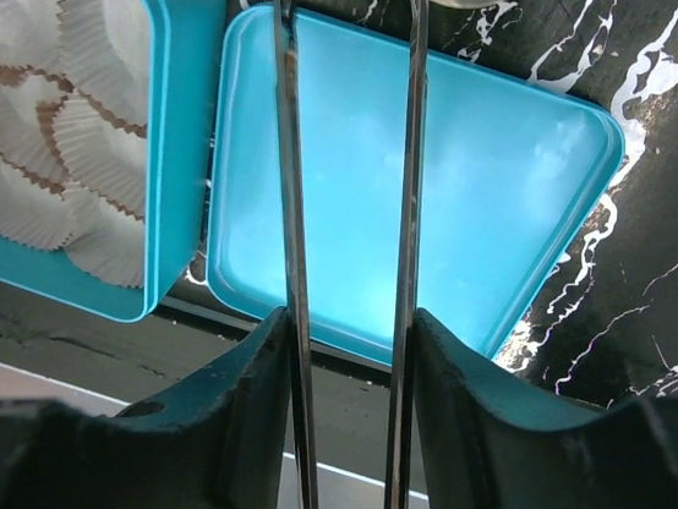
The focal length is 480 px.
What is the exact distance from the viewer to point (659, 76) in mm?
195

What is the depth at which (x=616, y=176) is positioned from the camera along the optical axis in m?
0.223

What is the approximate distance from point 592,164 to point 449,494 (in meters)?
0.185

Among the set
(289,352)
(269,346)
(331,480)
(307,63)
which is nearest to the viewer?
(269,346)

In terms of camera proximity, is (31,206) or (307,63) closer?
(307,63)

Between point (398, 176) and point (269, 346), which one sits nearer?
point (269, 346)

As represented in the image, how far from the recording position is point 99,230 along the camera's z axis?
285 millimetres

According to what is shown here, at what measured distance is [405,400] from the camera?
0.435ft

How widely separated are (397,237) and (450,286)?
0.145 ft

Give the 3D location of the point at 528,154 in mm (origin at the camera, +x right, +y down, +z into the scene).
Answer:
(90, -47, 224)

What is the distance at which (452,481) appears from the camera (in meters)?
0.089

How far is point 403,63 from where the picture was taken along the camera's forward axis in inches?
8.35

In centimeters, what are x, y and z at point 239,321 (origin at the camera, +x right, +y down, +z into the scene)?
(-7.0, 4.7, 34.2)

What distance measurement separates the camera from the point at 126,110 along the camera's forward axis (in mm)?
231

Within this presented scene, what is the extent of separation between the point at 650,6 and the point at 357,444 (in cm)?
34.3

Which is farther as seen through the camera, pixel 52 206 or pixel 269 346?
pixel 52 206

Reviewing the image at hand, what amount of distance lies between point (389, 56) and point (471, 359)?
158mm

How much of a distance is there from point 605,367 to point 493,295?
9.3cm

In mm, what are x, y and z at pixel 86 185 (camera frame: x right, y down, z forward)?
(-133, -37, 257)

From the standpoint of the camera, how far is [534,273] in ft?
0.850

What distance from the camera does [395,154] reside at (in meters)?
0.238

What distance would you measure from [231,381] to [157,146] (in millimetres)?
145

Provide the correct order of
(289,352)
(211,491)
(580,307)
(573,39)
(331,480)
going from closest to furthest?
(211,491)
(289,352)
(573,39)
(580,307)
(331,480)
